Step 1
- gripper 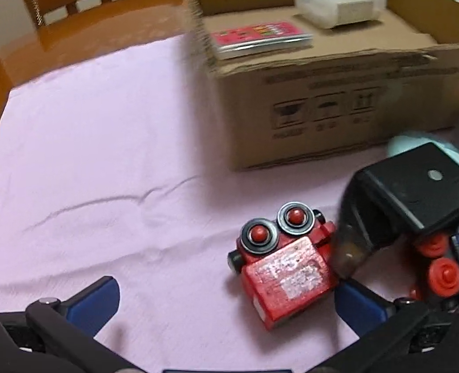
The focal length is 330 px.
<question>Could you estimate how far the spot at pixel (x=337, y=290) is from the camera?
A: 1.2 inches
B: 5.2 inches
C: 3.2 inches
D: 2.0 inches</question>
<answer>B</answer>
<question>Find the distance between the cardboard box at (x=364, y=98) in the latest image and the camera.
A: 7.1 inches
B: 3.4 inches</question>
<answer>A</answer>
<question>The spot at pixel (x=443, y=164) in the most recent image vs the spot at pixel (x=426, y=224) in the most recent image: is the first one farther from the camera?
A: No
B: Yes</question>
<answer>B</answer>
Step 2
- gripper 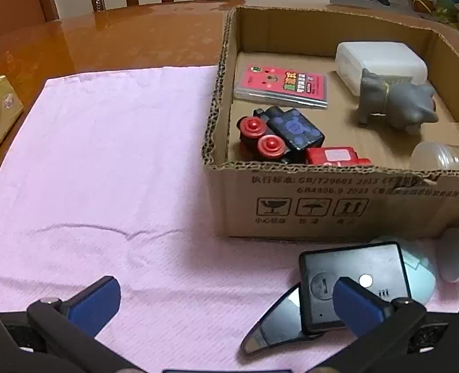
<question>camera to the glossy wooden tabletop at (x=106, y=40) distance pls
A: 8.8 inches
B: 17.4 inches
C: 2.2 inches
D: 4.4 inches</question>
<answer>B</answer>
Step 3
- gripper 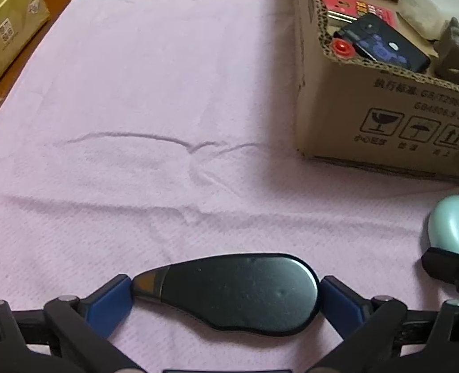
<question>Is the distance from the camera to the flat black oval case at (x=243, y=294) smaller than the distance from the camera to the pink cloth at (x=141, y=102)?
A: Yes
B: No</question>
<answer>A</answer>
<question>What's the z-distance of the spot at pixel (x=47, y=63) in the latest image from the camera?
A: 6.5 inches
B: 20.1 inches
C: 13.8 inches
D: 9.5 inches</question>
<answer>D</answer>
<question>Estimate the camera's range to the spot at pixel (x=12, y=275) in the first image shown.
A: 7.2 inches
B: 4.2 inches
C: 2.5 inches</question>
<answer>A</answer>
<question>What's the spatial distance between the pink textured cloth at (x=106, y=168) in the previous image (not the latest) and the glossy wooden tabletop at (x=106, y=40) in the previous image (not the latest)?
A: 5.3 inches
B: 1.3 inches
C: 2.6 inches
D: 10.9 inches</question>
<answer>D</answer>
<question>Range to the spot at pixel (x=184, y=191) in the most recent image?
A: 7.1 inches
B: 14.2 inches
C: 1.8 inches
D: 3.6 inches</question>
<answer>A</answer>
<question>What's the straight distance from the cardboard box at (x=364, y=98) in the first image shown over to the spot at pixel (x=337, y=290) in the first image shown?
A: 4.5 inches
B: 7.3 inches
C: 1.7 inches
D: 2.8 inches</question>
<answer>A</answer>
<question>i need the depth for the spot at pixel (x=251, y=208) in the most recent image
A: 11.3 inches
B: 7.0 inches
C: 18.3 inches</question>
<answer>B</answer>
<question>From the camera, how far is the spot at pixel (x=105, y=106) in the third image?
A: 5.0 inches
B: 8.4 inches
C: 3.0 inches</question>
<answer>B</answer>
